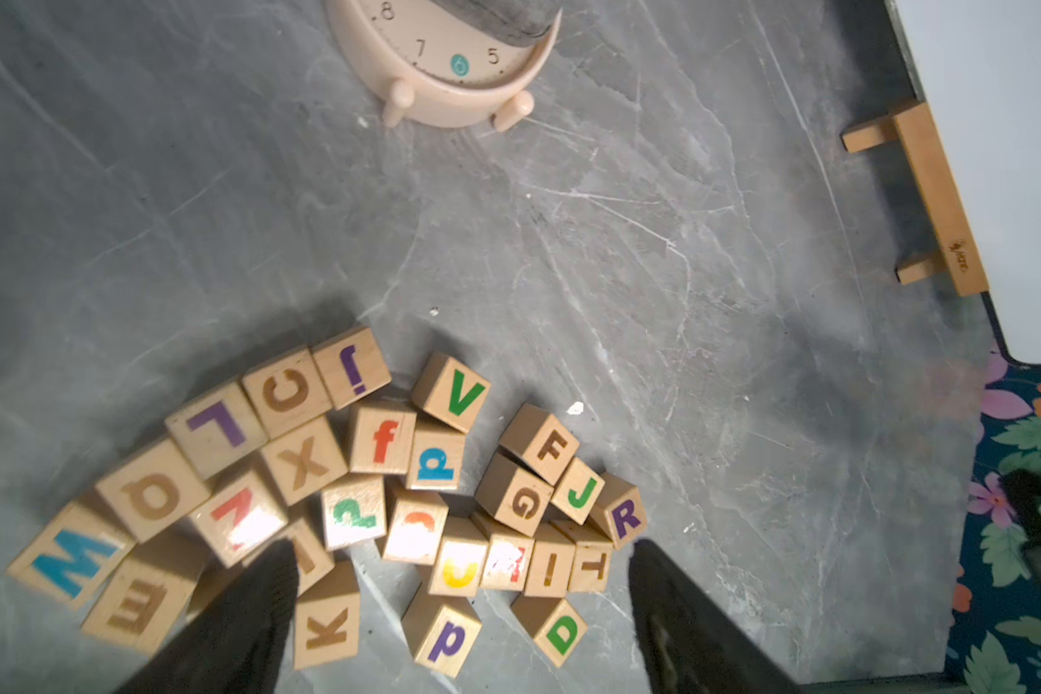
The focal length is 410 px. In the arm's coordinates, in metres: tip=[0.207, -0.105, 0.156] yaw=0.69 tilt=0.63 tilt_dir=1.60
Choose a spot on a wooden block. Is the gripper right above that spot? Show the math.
Wooden block: at (450, 393)
Where the gripper would land: (373, 441)
Offset right in the image ≈ 0.039 m
Offset up in the image ≈ 0.019 m
Image right, in the arm's axes = (cos(yaw), sin(yaw)) = (cos(0.69), sin(0.69)) = (0.771, 0.637)
Image up, in the arm's axes = (-sin(yaw), cos(yaw)) = (-0.637, 0.771)
Move = offset right · image right + offset up · image up = 0.039 · (0.771, 0.637) + 0.019 · (-0.637, 0.771) = (0.018, 0.039) m
Target = tip + move = (0.207, -0.105) + (0.018, 0.039) = (0.225, -0.066) m
Length of the move = √(0.018² + 0.039²) = 0.043 m
Lined up (within 0.02 m)? 0.043 ≥ 0.02, so no
